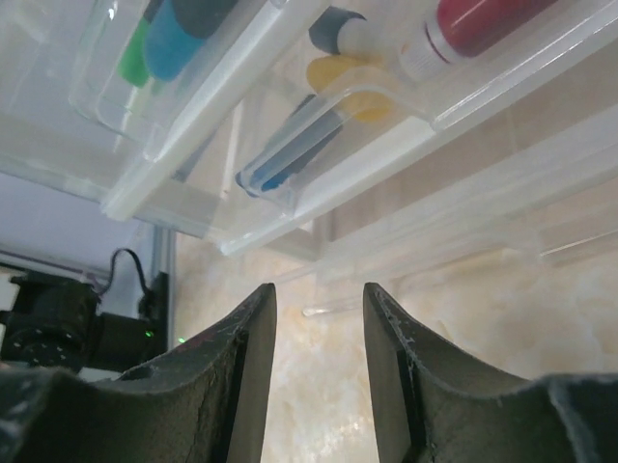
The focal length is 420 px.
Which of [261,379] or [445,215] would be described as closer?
[261,379]

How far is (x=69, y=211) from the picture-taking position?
0.725 meters

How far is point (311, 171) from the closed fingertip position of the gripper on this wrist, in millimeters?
60

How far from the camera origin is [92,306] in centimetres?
46.4

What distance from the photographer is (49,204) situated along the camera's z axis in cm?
71.0

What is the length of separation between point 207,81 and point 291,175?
2.31 inches

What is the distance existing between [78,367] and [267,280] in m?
0.241

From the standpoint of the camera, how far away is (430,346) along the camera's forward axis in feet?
0.285

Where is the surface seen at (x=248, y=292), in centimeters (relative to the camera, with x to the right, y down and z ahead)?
(-5.2, 5.4, 36.8)

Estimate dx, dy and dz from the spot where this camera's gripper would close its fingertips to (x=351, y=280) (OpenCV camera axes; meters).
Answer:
(0.023, 0.009, 0.116)

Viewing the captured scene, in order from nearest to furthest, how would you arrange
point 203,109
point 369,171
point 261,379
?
point 261,379
point 203,109
point 369,171

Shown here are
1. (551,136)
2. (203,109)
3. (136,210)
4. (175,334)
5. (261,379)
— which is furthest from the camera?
(175,334)

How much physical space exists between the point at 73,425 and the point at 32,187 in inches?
30.79

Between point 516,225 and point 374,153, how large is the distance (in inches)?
3.05

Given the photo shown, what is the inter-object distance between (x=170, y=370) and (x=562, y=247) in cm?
15.8

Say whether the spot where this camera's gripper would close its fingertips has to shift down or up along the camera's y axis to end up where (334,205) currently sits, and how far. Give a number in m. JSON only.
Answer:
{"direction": "up", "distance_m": 0.033}

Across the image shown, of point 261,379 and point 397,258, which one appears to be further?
point 397,258

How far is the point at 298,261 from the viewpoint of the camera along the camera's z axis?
31.6cm

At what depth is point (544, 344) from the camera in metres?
0.159

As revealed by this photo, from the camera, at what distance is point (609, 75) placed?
17.2 centimetres

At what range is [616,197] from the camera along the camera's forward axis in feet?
0.507

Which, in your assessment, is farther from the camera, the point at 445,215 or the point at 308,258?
the point at 308,258

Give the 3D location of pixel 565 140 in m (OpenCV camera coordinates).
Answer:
(0.114, -0.041, 0.179)

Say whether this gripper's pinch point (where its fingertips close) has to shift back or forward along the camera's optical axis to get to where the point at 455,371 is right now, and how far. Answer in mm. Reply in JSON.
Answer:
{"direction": "back", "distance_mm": 77}

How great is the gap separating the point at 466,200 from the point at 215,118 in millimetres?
134

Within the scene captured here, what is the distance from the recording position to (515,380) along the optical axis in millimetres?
66

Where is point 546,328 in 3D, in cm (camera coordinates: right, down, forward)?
(9.4, 3.9, 16.0)
